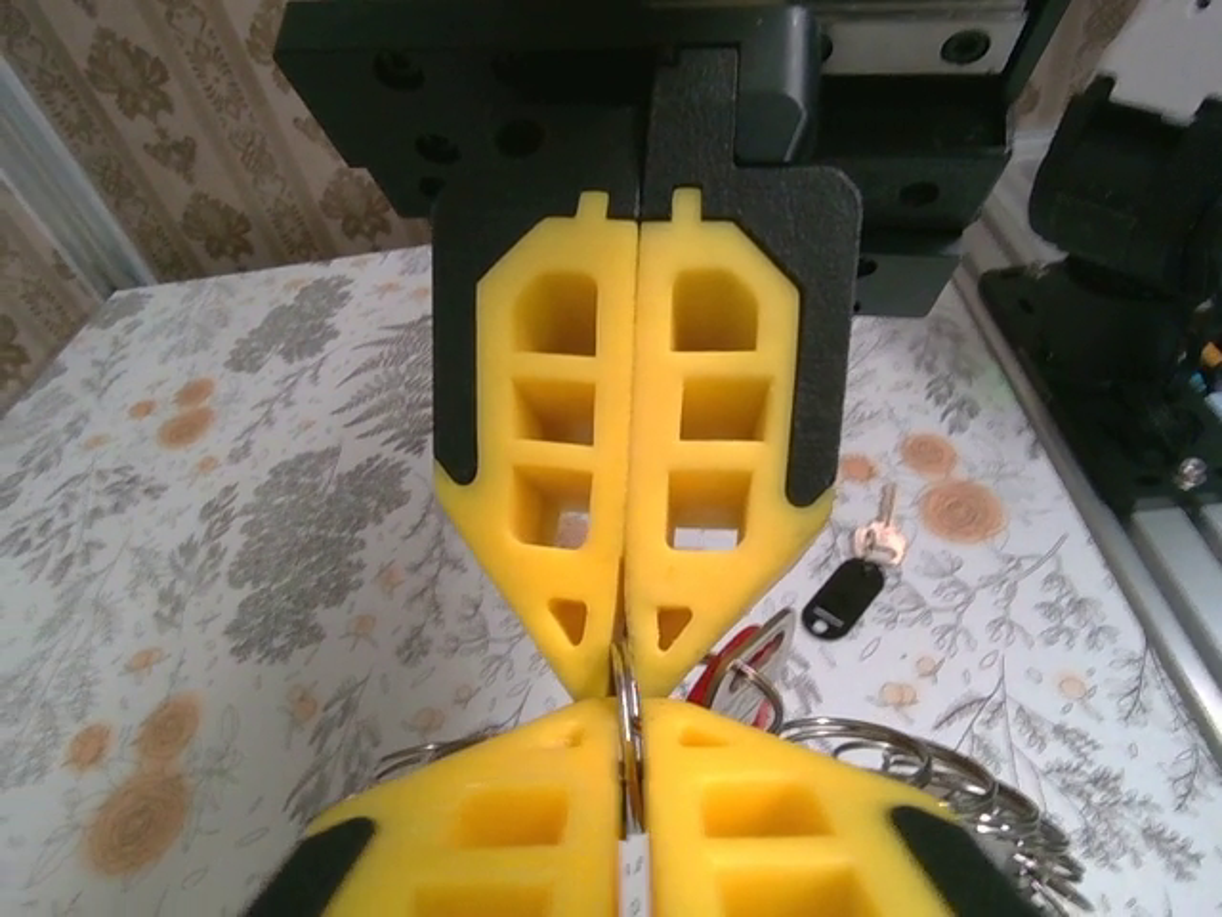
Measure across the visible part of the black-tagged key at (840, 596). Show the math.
Actual span ≈ 2.1 cm
Edge pixels: (825, 584), (862, 614)
Span in pixels = √((862 − 825)² + (614 − 584)²) = 48 px
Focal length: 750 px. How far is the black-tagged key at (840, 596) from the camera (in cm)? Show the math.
Distance from the camera = focal length × actual span / span in pixels = 750 × 2.1 / 48 = 32.8 cm
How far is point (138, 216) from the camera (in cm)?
69.8
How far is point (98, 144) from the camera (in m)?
0.65
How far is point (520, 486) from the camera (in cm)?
9.8
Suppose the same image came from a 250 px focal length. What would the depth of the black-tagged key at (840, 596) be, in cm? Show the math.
Distance from the camera = focal length × actual span / span in pixels = 250 × 2.1 / 48 = 10.9 cm
